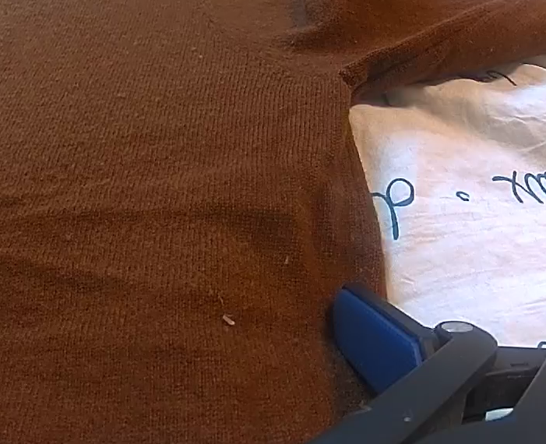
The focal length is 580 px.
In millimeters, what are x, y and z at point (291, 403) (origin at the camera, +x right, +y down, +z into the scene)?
(5, 40, 124)

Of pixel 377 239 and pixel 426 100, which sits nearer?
pixel 377 239

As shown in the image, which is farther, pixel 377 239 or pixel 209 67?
pixel 209 67

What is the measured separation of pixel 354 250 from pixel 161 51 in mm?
119

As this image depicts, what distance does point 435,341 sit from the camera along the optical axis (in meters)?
0.099

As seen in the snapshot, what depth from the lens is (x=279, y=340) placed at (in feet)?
0.442

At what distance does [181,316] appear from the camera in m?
0.135

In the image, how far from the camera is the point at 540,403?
0.241 ft

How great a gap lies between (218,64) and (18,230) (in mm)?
104

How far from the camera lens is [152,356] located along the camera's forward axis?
0.417 ft

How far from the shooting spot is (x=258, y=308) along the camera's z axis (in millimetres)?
140

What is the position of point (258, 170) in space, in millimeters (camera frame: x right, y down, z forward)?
(-4, -15, 171)

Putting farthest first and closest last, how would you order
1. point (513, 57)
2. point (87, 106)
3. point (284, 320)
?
point (513, 57)
point (87, 106)
point (284, 320)

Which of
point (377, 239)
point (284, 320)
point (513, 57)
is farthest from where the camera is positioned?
point (513, 57)

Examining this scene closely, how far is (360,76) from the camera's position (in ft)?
0.655

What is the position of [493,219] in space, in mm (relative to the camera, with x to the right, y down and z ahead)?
(70, 0, 175)

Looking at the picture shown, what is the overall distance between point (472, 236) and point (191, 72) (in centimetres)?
11.6

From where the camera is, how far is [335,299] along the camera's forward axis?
0.144 meters

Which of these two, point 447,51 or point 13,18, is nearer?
point 447,51

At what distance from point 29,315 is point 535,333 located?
5.14 inches

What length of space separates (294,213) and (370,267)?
2.6 centimetres

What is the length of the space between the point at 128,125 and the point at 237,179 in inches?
1.74

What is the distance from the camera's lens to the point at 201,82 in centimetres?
20.2
